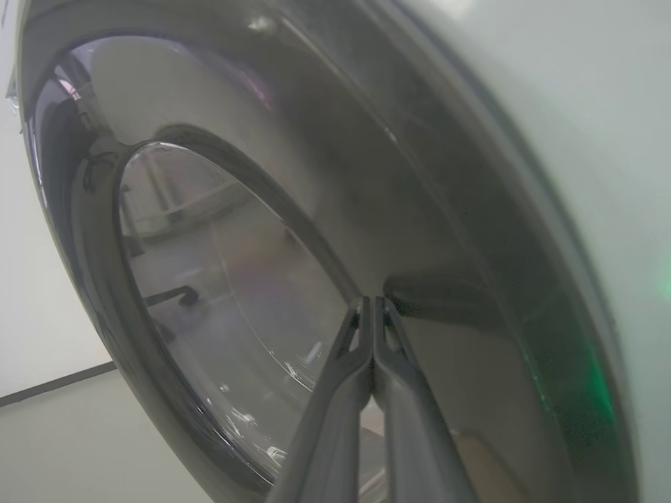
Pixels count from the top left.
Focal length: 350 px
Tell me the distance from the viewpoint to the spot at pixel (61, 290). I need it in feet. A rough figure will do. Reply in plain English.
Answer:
Approximately 5 feet.
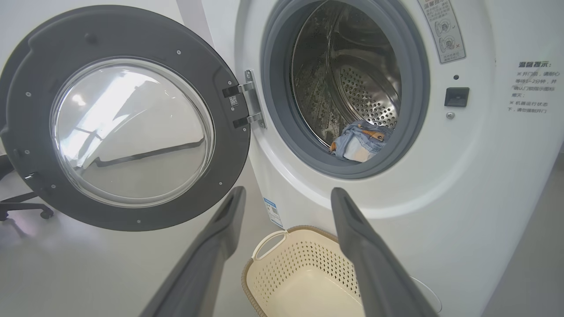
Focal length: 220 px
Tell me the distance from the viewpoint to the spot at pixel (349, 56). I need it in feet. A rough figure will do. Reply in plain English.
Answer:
Approximately 2 feet.
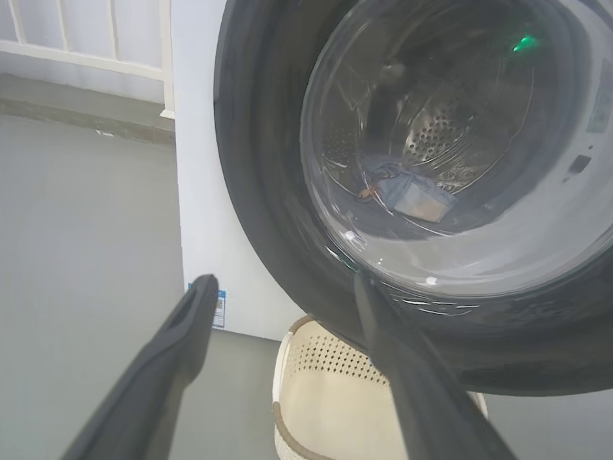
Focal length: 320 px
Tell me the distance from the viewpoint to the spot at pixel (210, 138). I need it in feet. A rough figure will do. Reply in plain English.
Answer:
Approximately 1 foot.
